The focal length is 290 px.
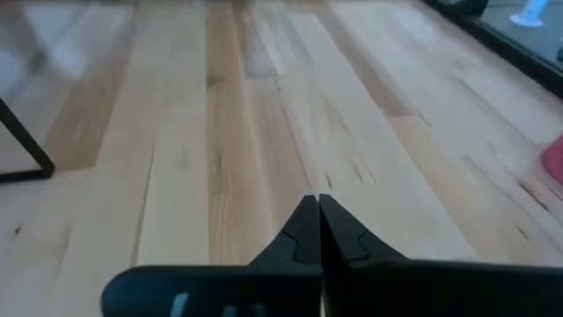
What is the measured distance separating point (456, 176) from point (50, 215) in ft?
1.032

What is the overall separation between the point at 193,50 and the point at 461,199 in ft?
1.127

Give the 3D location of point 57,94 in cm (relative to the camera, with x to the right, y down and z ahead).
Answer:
(-23.2, -7.0, 29.0)

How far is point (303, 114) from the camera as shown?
0.943 feet

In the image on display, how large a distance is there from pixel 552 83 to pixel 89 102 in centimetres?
53.0

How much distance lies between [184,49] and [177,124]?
154mm

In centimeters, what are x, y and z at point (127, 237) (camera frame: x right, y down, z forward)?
(-10.4, 5.0, 18.8)

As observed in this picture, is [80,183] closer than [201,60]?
Yes

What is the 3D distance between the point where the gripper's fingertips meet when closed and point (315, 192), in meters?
0.113

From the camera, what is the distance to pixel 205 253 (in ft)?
0.602

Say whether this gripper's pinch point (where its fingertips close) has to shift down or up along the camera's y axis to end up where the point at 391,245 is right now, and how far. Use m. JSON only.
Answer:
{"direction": "down", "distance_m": 0.039}

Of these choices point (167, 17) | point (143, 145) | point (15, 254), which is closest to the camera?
point (15, 254)

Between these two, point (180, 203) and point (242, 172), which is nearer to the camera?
point (180, 203)

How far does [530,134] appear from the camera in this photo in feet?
0.934

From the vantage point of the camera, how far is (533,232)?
206mm

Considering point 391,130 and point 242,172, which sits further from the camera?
point 391,130

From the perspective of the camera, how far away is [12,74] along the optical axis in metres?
0.311

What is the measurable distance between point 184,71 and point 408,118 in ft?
0.841

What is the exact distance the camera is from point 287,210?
0.209 meters

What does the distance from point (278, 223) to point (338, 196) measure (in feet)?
0.172

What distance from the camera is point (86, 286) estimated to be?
0.544 feet

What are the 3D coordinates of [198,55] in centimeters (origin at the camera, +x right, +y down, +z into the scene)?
(-10.7, -13.5, 36.0)

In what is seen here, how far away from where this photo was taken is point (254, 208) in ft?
0.686

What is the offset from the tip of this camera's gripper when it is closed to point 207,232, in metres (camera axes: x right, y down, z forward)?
(-0.062, 0.030, 0.084)

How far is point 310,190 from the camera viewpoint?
0.222m

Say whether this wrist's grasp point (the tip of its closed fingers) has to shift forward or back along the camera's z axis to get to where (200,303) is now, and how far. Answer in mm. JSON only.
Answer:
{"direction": "back", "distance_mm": 75}

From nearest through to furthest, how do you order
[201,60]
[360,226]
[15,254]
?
[360,226] < [15,254] < [201,60]
